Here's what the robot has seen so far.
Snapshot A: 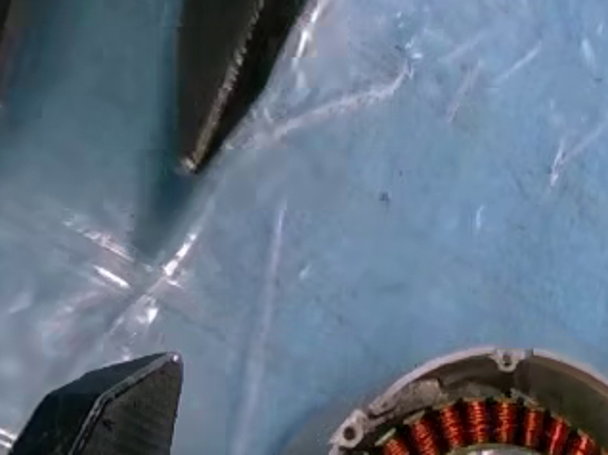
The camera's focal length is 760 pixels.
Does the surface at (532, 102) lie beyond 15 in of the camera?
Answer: nope
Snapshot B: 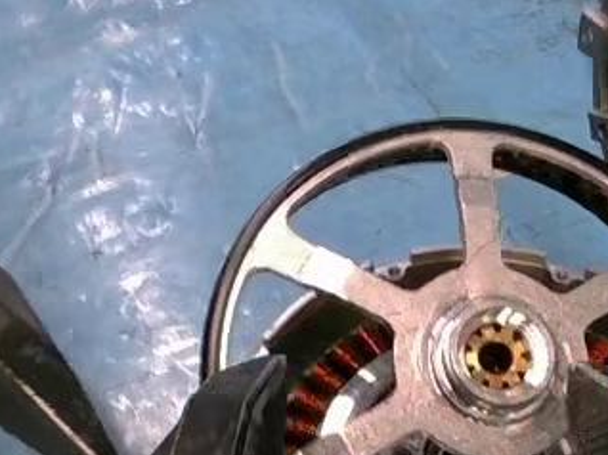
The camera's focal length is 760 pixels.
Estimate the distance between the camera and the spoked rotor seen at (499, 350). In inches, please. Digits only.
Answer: 4.0
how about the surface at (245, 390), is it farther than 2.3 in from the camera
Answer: yep
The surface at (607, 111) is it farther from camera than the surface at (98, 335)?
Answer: nope
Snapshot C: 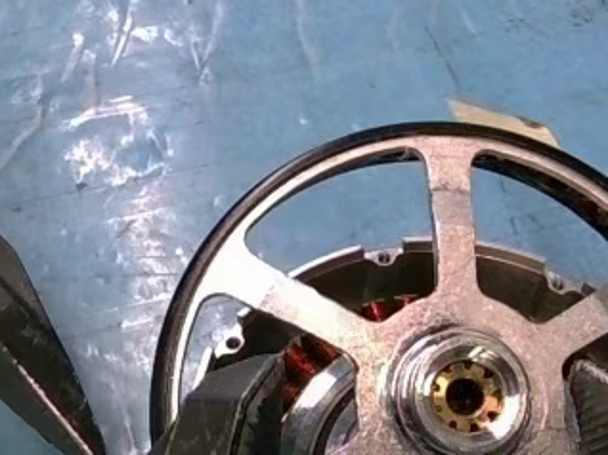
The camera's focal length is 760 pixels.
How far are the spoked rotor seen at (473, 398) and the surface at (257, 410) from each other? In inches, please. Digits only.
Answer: 1.3
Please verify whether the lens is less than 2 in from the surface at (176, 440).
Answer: nope
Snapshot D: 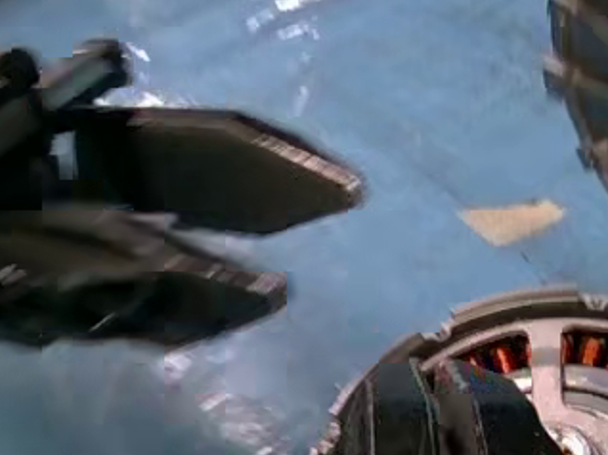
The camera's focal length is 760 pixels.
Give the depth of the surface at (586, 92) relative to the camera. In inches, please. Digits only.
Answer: 5.1
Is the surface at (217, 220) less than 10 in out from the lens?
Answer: yep
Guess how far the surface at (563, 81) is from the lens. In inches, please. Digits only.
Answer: 5.2
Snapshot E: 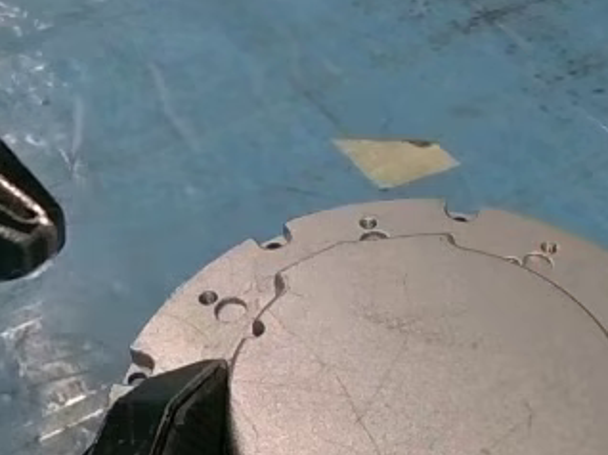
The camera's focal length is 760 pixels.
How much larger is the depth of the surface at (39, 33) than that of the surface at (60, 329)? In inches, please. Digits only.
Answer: 4.3
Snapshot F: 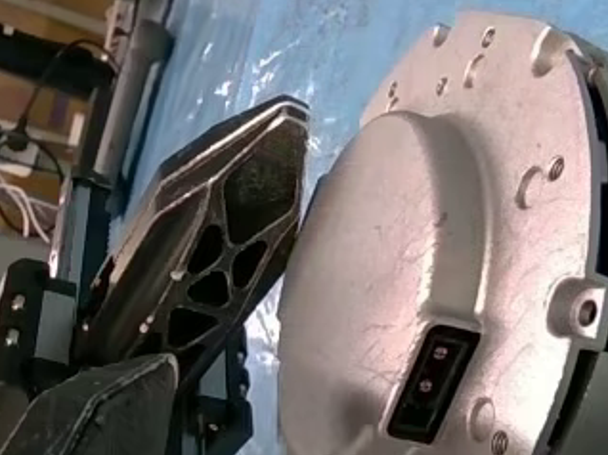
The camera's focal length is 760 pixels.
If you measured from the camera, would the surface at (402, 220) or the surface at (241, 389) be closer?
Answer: surface at (402, 220)
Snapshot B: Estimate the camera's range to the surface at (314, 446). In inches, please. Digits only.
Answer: 4.1
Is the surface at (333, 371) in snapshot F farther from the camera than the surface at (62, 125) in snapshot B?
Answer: nope
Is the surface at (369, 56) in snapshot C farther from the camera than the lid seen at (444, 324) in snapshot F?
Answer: yep
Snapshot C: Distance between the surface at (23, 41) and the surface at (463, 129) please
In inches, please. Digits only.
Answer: 7.1
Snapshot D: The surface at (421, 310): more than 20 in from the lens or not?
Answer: nope
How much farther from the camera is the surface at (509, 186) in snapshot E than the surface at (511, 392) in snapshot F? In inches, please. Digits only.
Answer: 4.7
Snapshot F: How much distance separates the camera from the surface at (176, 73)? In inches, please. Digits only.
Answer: 28.1
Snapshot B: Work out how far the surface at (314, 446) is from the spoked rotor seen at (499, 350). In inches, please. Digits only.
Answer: 1.1
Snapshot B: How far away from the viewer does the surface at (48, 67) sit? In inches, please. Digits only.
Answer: 11.3
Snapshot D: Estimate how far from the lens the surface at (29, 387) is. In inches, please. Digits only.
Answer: 10.0
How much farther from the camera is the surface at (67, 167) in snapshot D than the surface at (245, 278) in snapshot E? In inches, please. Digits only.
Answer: 2.4
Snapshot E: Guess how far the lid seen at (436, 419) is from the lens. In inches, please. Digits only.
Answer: 3.6
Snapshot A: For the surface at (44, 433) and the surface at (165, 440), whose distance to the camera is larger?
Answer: surface at (165, 440)
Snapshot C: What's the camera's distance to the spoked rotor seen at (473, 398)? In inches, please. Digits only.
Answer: 3.8
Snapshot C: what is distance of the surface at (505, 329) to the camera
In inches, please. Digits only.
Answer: 4.0
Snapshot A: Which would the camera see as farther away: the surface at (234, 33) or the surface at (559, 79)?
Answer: surface at (559, 79)
